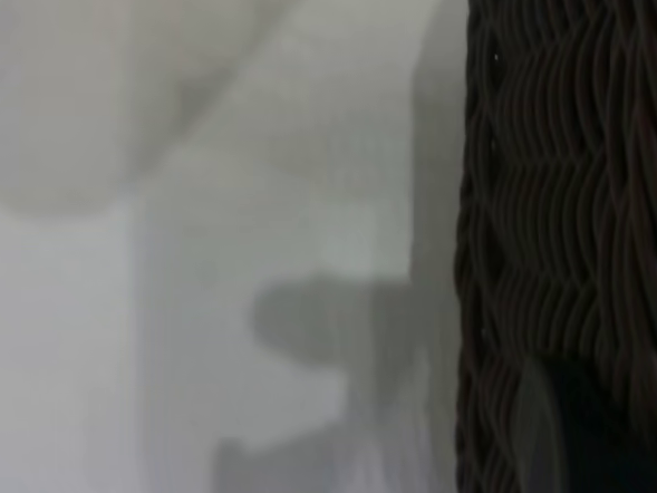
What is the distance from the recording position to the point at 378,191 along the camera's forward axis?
0.885ft

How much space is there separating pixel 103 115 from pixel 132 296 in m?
0.073

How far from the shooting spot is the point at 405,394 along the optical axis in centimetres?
26.0

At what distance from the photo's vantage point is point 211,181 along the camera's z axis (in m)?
0.271

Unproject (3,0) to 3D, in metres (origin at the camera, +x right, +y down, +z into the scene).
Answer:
(-0.134, -0.102, 0.285)

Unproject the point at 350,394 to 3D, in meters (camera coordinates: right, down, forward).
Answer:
(0.009, 0.057, 0.261)

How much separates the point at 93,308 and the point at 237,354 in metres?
0.059

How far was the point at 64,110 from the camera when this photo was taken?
279mm

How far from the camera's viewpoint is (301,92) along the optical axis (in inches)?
10.80

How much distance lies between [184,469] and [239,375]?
0.132 feet

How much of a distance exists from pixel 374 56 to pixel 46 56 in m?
0.133

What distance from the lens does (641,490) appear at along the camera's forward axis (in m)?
0.084

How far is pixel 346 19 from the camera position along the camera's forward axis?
27.7cm

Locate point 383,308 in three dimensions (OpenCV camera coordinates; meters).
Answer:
(0.021, 0.024, 0.264)

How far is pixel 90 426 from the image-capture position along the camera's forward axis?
26.2 centimetres

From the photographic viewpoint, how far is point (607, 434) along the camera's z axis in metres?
0.098

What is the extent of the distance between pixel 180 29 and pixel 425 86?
101mm

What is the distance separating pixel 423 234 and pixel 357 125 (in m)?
0.051
